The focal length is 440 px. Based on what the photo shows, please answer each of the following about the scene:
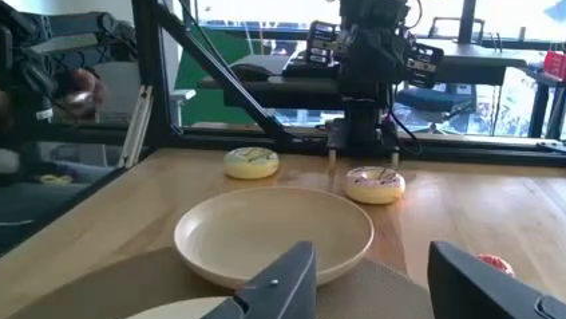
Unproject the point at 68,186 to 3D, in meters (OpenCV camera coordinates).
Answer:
(-0.293, 0.039, 0.638)

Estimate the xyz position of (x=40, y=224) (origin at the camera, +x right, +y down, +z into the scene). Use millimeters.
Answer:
(-267, 73, 515)

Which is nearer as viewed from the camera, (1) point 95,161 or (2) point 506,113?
(1) point 95,161

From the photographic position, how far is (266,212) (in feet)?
1.685

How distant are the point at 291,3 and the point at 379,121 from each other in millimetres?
2931

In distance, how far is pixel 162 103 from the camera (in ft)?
2.544

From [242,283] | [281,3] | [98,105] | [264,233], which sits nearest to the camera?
[242,283]

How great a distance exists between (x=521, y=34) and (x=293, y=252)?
145.73 inches

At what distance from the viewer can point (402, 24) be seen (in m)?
0.580

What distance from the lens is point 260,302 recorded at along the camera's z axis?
2.85 inches

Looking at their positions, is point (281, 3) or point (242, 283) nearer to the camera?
point (242, 283)

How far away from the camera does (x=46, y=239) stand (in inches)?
18.80

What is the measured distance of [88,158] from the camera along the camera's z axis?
78.9cm

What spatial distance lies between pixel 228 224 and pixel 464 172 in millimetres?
408

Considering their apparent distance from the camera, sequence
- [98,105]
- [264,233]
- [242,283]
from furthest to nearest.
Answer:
[98,105]
[264,233]
[242,283]

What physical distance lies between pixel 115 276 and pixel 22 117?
582 mm

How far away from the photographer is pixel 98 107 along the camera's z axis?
2.998 feet

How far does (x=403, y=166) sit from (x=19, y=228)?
52.5 centimetres

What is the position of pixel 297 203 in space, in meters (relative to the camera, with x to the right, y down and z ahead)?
(0.019, 0.052, 0.518)

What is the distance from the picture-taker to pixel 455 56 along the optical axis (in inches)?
39.99

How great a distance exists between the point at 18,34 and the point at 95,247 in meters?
0.522

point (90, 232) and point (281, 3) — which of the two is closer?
point (90, 232)

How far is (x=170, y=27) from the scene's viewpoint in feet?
2.399
